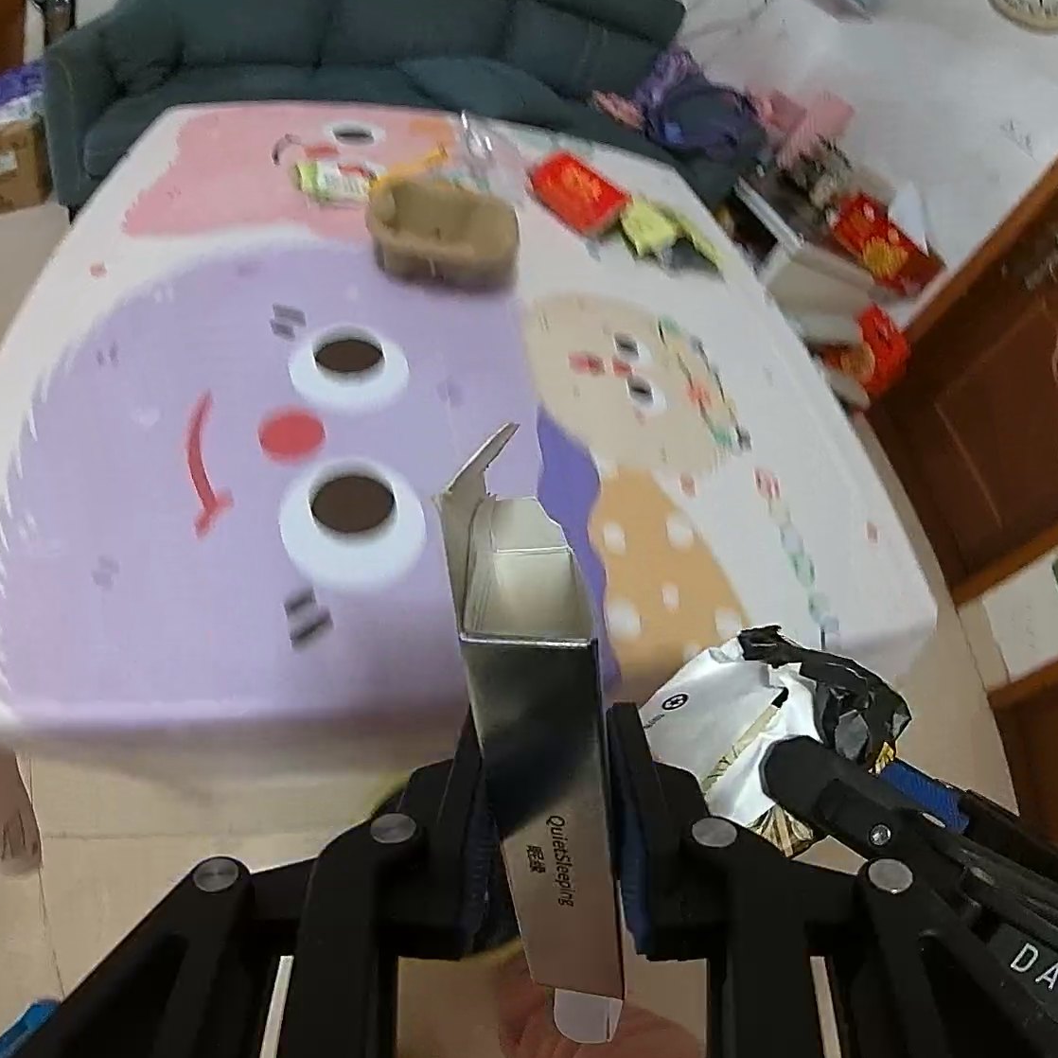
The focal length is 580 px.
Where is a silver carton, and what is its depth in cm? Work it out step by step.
Location: (535, 691)
Opposite edges: (473, 730), (603, 709)
Apparent size = √((603 − 473)² + (730 − 709)²) = 132 px
Actual size ≈ 1.9 cm
Depth = focal length × actual size / apparent size = 580 × 1.9 / 132 = 8.3 cm
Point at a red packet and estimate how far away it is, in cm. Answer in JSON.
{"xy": [578, 185], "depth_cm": 42.0}
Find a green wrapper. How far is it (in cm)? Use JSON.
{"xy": [332, 181], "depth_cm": 34.8}
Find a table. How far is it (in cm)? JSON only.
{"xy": [71, 463], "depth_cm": 21.1}
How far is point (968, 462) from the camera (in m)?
1.667
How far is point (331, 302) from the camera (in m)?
0.312
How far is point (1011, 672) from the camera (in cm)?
141.0
